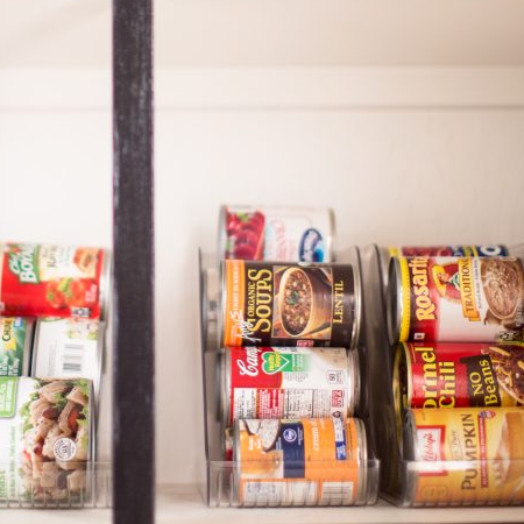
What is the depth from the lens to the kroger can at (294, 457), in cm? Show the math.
Edge pixels: (233, 464), (369, 461)
Physical size parallel to the image plane ≈ 12.6 cm
Apparent size = √((369 - 233)² + (464 - 461)²) = 136 px
Focal length ≈ 1030 px
Distance = focal length × physical size / apparent size = 1030 × 12.6 / 136 = 95.4 cm
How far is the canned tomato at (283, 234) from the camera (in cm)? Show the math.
Edge pixels: (218, 232), (333, 237)
Physical size parallel to the image plane ≈ 12.5 cm
Apparent size = √((333 - 218)² + (237 - 232)²) = 115 px
Distance = focal length × physical size / apparent size = 1030 × 12.5 / 115 = 112.0 cm
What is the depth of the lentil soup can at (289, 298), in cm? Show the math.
Edge pixels: (221, 302), (358, 304)
Physical size parallel to the image plane ≈ 13.5 cm
Apparent size = √((358 - 221)² + (304 - 302)²) = 137 px
Distance = focal length × physical size / apparent size = 1030 × 13.5 / 137 = 101.5 cm
